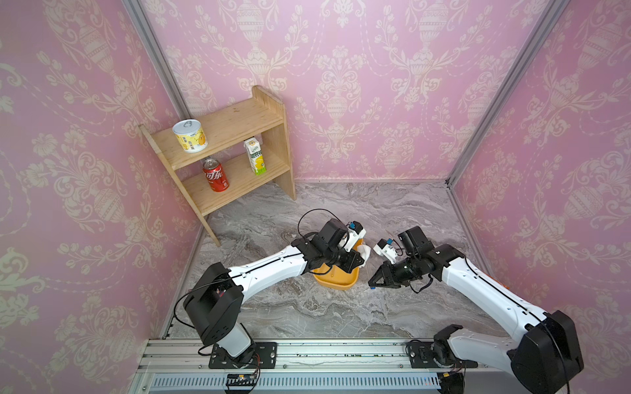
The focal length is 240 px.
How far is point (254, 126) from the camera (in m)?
0.797
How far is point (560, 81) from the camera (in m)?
0.705
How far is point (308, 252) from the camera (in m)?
0.597
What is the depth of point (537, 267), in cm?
78.6
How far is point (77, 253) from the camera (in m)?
0.561
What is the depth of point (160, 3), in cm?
71.6
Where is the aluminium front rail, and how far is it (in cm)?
(377, 366), 74.5 cm
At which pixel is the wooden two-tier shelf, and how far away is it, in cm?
(178, 142), 69.6 cm
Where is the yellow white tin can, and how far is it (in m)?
(191, 134), 0.673 m
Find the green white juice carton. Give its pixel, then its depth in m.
(252, 146), 0.865 m
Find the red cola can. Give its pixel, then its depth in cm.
(218, 179), 84.7 cm
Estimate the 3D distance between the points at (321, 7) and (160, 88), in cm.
60.4
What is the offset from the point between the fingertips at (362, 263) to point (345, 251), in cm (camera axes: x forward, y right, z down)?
-7.5, -6.3, -5.4
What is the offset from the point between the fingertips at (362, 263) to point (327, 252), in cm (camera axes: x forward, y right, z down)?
-12.6, -11.8, -5.8
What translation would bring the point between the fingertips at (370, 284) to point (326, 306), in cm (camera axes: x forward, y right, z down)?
9.0, -13.6, 10.8
